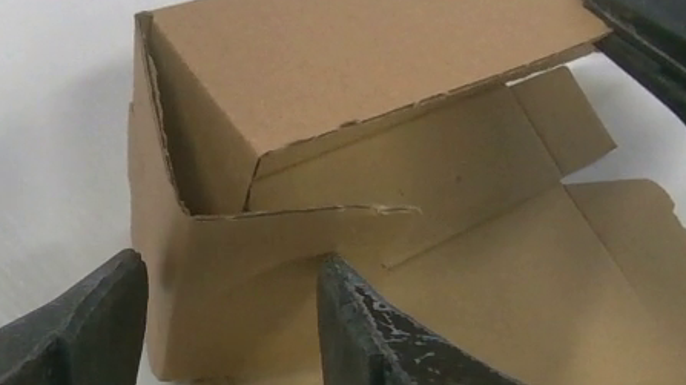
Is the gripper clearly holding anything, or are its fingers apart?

The two fingers are apart, and it isn't clear that they're gripping anything, though one is right by the side flap.

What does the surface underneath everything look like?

It is a plain, pale whitish-grey surface.

does the gripper's pointing line pass within 2 centimetres of the paper box at 344,62

no

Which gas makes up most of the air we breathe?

Nitrogen

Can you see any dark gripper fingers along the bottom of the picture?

Yes, two dark fingers reach in from the bottom edge.

